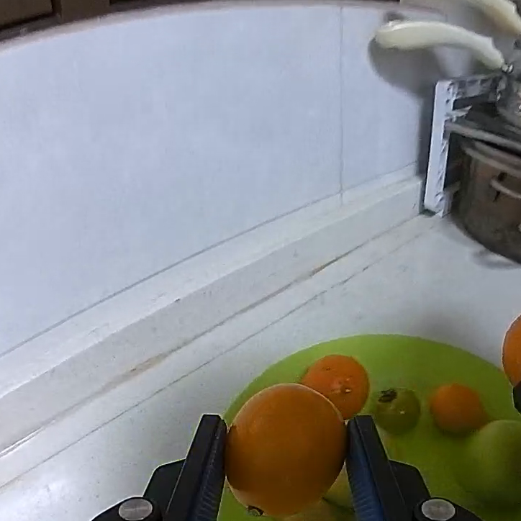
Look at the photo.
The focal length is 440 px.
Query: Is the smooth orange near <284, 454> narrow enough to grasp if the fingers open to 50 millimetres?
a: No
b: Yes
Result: b
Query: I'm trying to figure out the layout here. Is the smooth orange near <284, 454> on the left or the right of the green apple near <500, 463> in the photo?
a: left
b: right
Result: a
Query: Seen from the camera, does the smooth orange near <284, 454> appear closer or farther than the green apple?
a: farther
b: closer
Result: b
